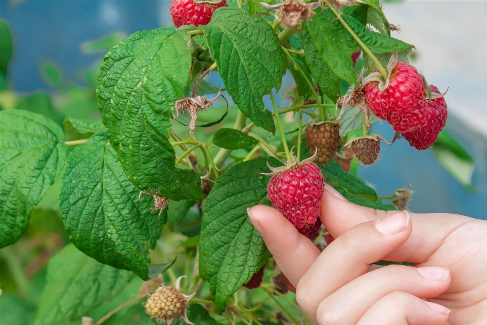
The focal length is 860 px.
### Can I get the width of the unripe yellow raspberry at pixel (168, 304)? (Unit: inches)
Maybe 0.6 in.

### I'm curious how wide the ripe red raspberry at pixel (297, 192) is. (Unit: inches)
It measures about 0.8 in.

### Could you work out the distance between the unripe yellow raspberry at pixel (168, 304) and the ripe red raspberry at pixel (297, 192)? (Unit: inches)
About 3.2 in, straight-line.

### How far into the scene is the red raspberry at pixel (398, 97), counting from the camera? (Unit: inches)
I'd say 11.3 in.

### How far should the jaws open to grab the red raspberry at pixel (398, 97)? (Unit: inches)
I'd estimate 0.8 in.

